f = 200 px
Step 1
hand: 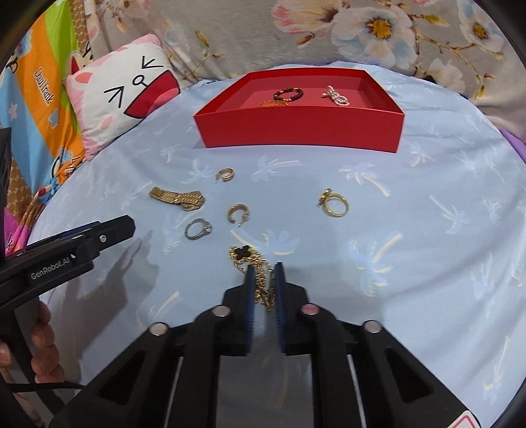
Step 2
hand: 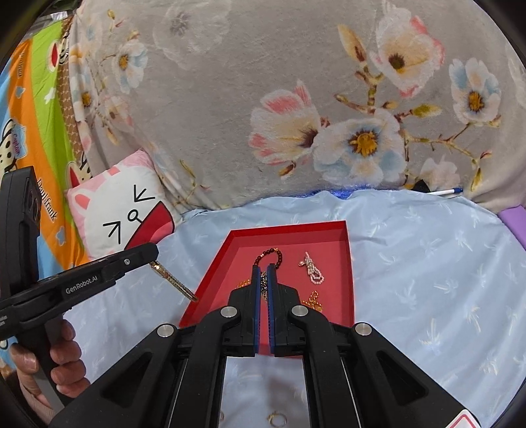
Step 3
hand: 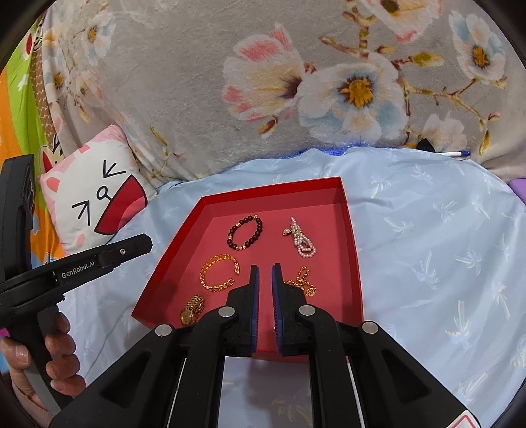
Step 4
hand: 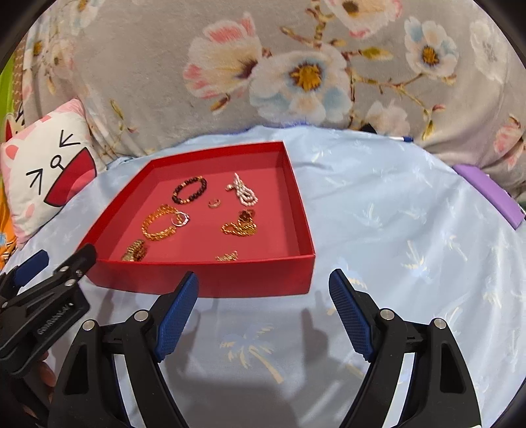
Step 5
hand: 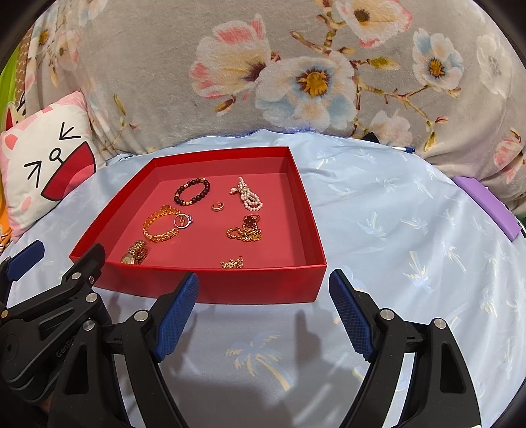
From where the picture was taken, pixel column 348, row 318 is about 8cm away.
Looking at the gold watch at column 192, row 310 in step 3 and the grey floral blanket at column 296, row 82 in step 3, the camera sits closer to the gold watch.
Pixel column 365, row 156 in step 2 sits 40cm from the camera.
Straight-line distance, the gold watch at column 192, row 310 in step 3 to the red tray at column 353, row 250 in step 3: 19cm.
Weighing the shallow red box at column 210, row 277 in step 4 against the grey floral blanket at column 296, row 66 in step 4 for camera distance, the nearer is the shallow red box.
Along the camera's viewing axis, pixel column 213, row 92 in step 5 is 37cm out.
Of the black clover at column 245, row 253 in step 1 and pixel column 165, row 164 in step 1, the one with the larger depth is pixel column 165, row 164 in step 1.
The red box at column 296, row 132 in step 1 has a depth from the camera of 20cm.
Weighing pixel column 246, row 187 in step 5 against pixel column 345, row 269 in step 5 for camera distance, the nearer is pixel column 345, row 269 in step 5.
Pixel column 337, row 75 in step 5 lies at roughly 32cm from the camera.
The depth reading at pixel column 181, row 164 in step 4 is 33cm.
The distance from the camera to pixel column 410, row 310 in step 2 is 22cm.
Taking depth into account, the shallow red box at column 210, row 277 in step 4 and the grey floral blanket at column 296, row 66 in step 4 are 41cm apart.
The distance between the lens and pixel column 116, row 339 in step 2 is 29cm.
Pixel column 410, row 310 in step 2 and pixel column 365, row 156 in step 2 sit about 33cm from each other.
